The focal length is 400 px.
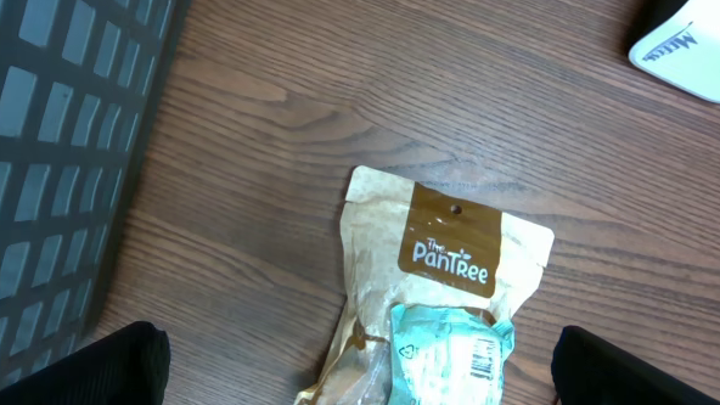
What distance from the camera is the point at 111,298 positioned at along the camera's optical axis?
0.950ft

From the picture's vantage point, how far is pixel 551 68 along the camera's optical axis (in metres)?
0.289

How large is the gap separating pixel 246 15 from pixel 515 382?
0.336m

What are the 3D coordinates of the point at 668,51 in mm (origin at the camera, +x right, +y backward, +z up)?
(200, -258, 98)

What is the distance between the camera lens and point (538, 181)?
0.290 meters

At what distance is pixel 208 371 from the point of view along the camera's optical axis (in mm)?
292

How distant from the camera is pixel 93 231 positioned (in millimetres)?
228

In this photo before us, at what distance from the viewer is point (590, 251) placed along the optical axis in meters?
0.292

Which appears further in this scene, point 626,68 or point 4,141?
point 626,68

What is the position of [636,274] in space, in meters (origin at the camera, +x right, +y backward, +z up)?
(0.205, -0.293, -0.053)

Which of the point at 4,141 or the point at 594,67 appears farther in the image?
the point at 594,67

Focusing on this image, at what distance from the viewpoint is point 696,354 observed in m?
0.295

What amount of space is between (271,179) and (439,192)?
0.121 meters

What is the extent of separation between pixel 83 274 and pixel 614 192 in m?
0.361

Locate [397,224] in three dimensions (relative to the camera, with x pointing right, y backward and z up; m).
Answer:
(0.024, -0.262, -0.014)

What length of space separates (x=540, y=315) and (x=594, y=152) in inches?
4.96

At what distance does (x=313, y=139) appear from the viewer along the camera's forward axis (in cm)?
28.8

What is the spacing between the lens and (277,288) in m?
0.291

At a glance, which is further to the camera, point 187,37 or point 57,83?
point 187,37

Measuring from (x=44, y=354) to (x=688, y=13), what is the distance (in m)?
0.419

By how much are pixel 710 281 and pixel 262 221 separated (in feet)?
1.097
